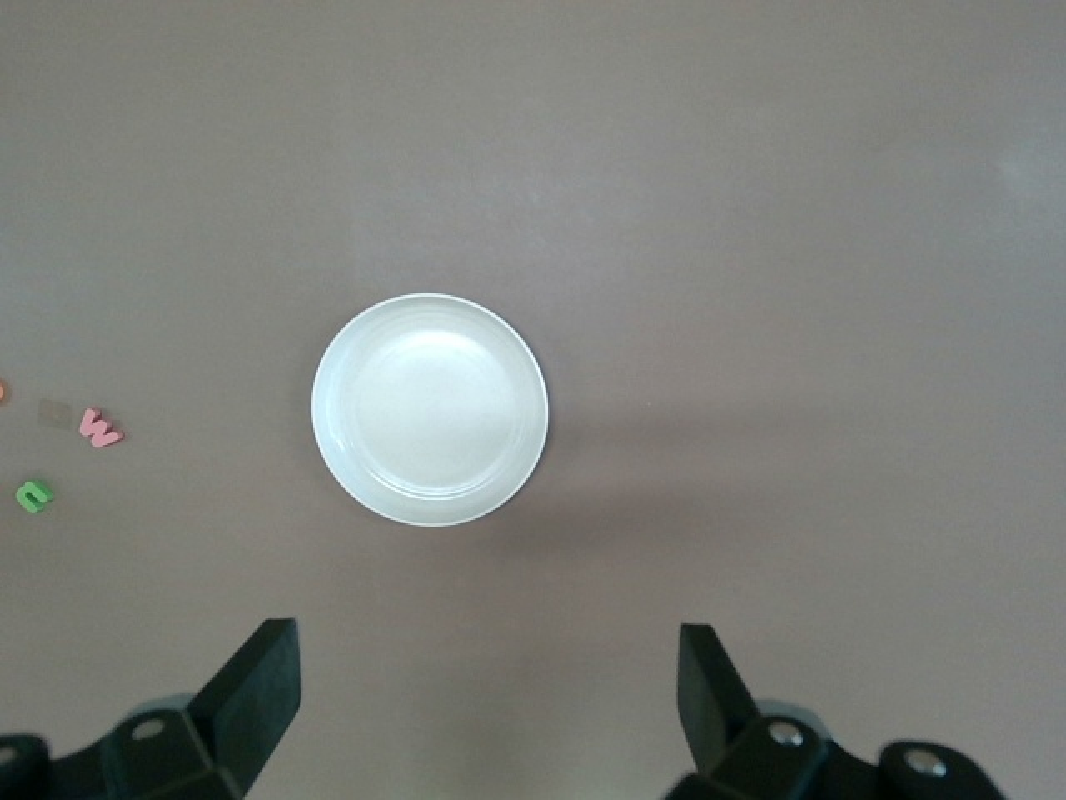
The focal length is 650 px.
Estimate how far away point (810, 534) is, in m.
0.568
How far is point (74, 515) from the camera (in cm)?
58.3
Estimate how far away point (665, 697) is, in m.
0.592
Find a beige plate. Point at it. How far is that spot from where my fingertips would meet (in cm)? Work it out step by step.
Where the fingertips would meet: at (494, 637), depth ≈ 16.4 cm
Beige plate: at (432, 409), depth ≈ 55.8 cm
Forward = object depth - fingertip depth = 55.8 - 16.4 = 39.4 cm
Right of the fingertips ≈ -8.0 cm
Down from the fingertips ≈ -5.4 cm
Total distance = √(forward² + right² + down²) = √(39.4² + (-8.0)² + (-5.4)²) = 40.6 cm
